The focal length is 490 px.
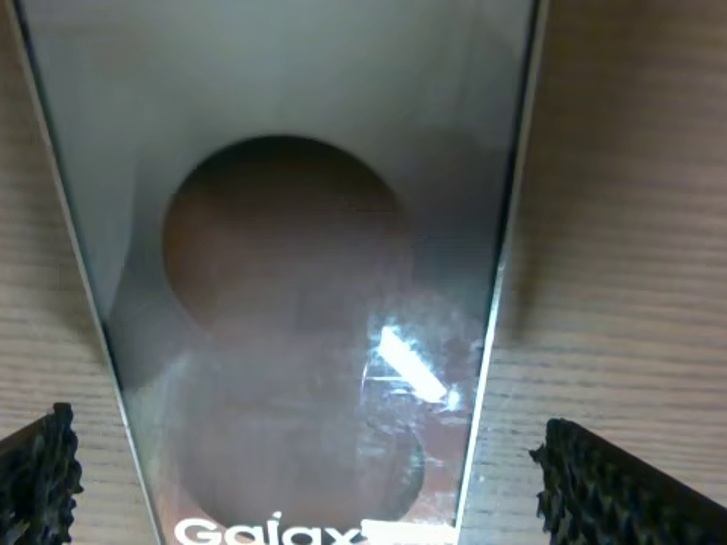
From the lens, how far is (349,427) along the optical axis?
11.4cm

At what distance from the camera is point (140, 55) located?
0.075m

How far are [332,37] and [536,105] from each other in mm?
37

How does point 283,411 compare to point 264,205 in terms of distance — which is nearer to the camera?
point 264,205

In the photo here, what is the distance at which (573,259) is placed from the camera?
0.102 m

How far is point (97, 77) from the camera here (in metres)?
0.076

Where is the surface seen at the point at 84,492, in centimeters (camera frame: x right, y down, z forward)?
(-7.5, 5.9, 12.5)

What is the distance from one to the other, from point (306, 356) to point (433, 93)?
57 millimetres

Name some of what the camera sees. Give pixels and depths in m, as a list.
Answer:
- phone (305, 288): 0.096 m

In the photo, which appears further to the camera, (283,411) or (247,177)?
(283,411)

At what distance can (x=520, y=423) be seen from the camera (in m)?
0.122

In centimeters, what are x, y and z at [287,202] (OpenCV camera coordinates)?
(-1.4, -1.3, 8.8)

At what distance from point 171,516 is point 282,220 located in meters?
0.088

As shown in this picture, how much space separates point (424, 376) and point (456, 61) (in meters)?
0.064

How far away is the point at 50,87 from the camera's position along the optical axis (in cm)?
7.7

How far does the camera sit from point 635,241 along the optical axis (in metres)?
0.101

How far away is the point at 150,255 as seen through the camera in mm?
91
